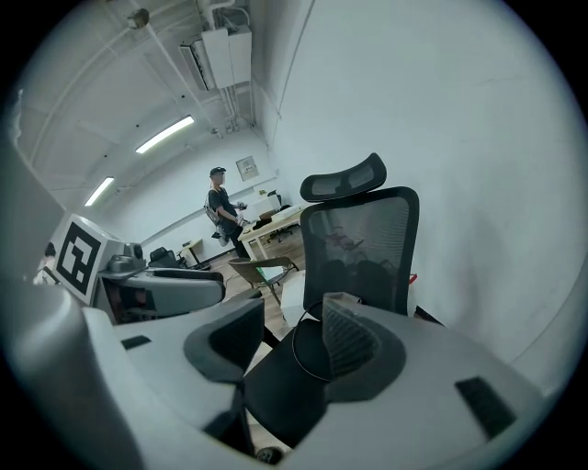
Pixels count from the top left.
| point [379, 231] depth value (feet) | 1.5 |
| camera-to-point [226, 259] distance (feet) | 10.6 |
| Euclidean distance point [176, 240] to point [355, 136] (feet) | 14.0 |
| viewer distance to point [301, 173] (feet) | 6.0 |
| camera depth of point [355, 136] (feet) | 2.3 |
| depth to point [176, 240] (feet) | 10.0 |
| point [188, 260] distance from viewpoint (feet) | 10.4 |
| lens-to-point [410, 181] distance (feet) | 1.7 |
